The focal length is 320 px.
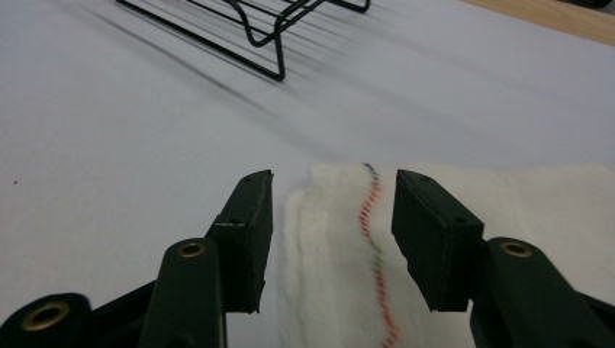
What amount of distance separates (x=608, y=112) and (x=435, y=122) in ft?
0.34

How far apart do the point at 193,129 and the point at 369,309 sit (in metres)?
0.14

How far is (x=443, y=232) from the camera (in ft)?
0.23

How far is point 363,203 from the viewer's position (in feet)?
0.50

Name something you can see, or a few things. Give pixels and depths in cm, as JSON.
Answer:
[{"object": "white cloth", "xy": [348, 254], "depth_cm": 13.9}]

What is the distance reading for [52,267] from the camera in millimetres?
138

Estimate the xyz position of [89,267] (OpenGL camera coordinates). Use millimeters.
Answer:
(-96, -41, -138)

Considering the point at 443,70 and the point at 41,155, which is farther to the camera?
the point at 443,70

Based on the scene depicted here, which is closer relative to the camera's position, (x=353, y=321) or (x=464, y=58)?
(x=353, y=321)

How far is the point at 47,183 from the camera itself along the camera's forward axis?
0.542 feet

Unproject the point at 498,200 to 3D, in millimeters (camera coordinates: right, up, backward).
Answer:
(93, -13, -153)

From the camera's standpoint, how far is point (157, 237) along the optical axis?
146mm

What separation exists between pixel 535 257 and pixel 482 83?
17.4 centimetres

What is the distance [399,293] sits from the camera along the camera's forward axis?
12.7cm

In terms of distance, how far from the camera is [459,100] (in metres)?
0.20

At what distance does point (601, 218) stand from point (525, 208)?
33mm

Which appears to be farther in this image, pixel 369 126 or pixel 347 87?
pixel 347 87

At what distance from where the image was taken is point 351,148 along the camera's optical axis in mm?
174
